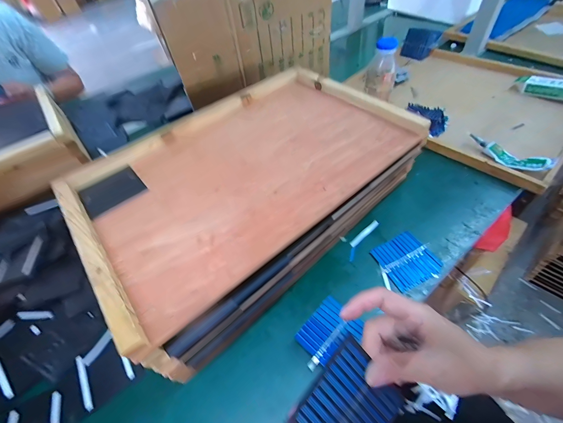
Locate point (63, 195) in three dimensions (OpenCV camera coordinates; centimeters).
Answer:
(-29.1, -2.1, 35.6)

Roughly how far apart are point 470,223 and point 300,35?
0.538 metres

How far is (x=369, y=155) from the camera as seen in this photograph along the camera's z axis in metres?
0.390

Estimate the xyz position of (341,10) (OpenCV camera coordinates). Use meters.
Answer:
(0.297, -0.998, 1.322)

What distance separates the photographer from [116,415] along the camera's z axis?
0.310 meters

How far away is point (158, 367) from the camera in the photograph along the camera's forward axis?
0.851 feet

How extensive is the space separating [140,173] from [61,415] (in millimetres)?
312

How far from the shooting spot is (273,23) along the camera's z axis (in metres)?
0.581

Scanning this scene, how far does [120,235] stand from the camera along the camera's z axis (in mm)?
326

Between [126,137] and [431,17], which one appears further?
[431,17]

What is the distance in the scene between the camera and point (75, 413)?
1.022 ft

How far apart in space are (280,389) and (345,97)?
1.491 ft

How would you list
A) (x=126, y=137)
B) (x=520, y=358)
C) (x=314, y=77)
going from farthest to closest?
(x=126, y=137) > (x=314, y=77) > (x=520, y=358)

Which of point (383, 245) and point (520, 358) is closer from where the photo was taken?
point (520, 358)

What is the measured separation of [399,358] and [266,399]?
0.170 m

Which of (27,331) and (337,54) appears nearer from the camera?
(27,331)

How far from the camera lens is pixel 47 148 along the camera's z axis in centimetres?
56.8

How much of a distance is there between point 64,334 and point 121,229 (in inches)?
7.00

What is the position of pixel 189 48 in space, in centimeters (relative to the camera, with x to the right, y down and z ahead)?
(-19.2, -33.8, 55.3)

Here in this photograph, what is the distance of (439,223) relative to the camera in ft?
1.423

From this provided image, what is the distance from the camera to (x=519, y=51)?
72.3 cm

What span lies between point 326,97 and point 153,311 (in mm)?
431

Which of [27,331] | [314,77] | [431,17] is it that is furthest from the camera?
[431,17]
